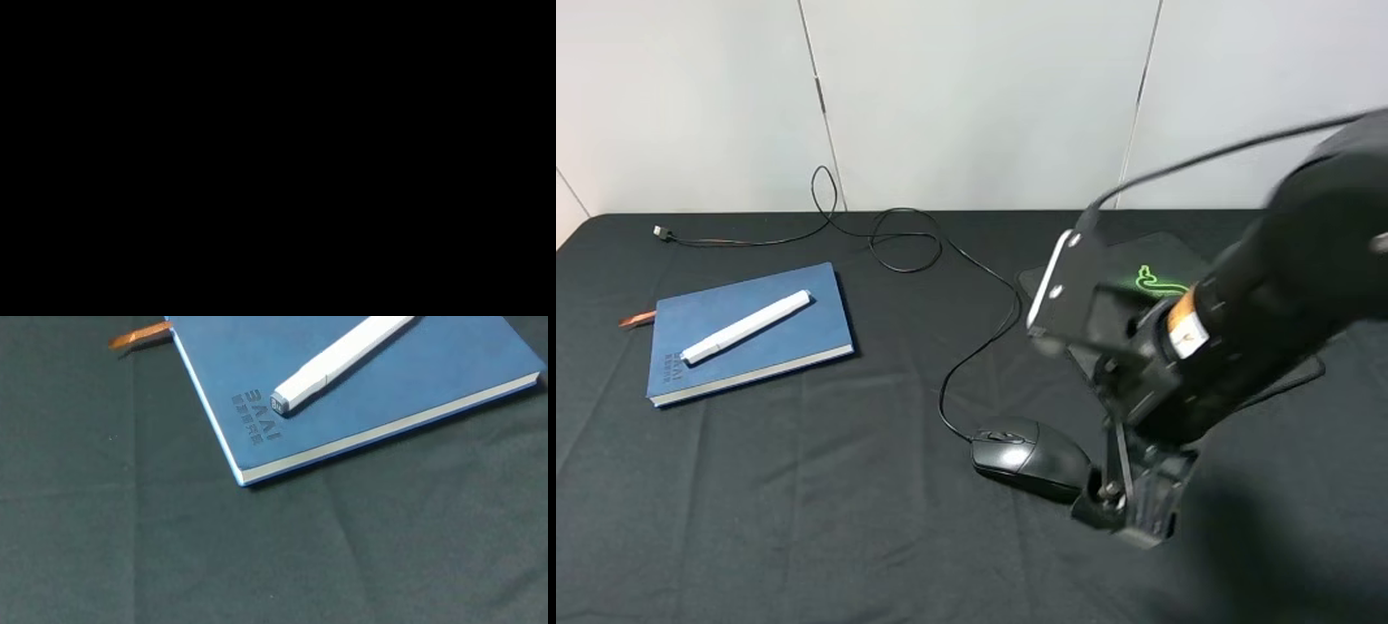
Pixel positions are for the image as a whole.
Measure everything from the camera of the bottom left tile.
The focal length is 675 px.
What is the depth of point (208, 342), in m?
0.442
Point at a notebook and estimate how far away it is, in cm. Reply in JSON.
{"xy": [262, 334], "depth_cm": 44.5}
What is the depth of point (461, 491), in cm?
39.8
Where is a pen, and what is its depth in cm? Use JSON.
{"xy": [357, 346], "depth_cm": 42.3}
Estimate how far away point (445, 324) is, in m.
0.448
